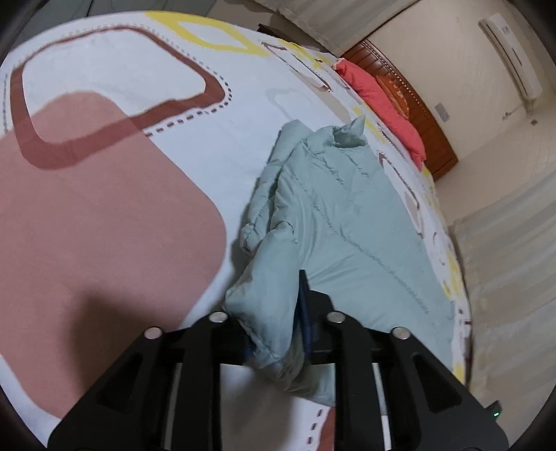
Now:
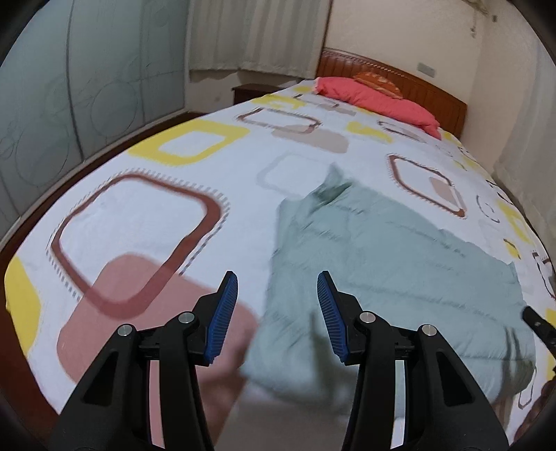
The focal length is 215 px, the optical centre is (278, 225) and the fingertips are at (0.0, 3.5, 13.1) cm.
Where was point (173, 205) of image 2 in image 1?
[173, 69]
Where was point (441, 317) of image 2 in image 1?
[414, 313]
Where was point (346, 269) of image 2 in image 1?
[344, 218]
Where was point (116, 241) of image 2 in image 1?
[86, 76]
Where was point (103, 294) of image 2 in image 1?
[35, 127]
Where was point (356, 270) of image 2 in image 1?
[352, 225]
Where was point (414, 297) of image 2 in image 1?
[397, 280]
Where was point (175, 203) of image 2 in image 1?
[176, 68]
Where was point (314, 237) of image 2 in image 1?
[324, 168]
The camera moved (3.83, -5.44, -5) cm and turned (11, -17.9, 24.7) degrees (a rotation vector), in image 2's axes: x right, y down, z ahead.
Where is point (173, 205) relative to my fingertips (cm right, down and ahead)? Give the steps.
Same point in image 1: (173, 69)
Lens distortion: too large to triangulate
Depth by eye ≈ 27.6 cm
Right of the camera ≈ -14.7 cm
Down from the camera ≈ -2.7 cm
Offset = (right, down, depth) − fingertips = (-14.7, -2.7, 27.6) − (0.0, 3.5, 13.1) = (-14.7, -6.2, 14.5) cm
Between the fingers? no
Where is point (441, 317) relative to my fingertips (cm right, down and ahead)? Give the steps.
Same point in image 1: (414, 313)
Lens distortion: large, but it mostly cancels out here
Without the rotation = (414, 313) rotated by (-11, 17.9, -24.7) degrees = (610, 290)
Parallax in x = 610 − 441 = 169 px
Pixels from centre = 610 − 278 = 332 px
Depth = (focal length × move right − pixels from centre × move ahead) / parallax = (215 × 3.83 − 332 × (-5)) / 169 = (823.45 − (-1660)) / 169 = 2483.45 / 169 = 14.7 cm
Right of the camera ≈ 15.7 cm
Down from the camera ≈ 8.9 cm
Offset = (right, down, depth) − fingertips = (15.7, 8.9, 14.7) − (0.0, 3.5, 13.1) = (15.7, 5.4, 1.6) cm
Between the fingers? no
